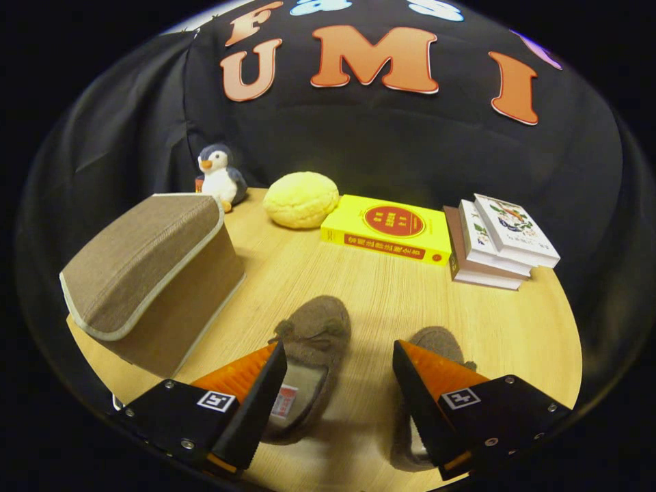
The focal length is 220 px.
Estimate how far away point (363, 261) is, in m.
0.430
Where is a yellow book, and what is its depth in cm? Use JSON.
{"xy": [389, 229], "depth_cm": 45.3}
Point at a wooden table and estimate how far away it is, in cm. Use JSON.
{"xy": [389, 301], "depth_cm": 35.0}
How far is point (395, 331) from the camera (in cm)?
30.5
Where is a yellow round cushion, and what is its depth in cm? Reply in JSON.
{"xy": [301, 199], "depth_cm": 45.8}
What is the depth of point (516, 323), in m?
0.286
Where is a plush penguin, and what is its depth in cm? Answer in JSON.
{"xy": [219, 175], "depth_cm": 52.1}
